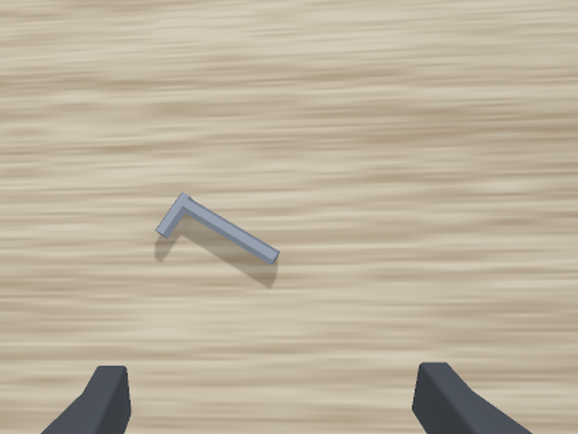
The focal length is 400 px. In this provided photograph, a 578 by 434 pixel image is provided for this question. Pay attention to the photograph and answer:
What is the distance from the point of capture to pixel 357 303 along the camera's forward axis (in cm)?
16.0

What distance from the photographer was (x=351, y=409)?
14.6 centimetres

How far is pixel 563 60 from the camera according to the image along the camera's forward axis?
7.86 inches

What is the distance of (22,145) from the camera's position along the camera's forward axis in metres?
0.18

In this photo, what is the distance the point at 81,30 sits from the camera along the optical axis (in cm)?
19.9

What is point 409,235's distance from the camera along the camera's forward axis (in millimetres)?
170

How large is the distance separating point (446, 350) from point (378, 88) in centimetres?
11.6

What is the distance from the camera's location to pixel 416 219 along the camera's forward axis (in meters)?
0.17

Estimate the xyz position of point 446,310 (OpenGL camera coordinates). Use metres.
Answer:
(0.061, -0.038, -0.161)

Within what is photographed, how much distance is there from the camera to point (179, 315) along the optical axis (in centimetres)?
15.5

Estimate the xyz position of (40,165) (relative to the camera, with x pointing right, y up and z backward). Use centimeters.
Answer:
(-11.4, 2.3, -17.5)

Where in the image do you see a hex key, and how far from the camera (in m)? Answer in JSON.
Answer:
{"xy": [215, 225], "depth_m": 0.162}
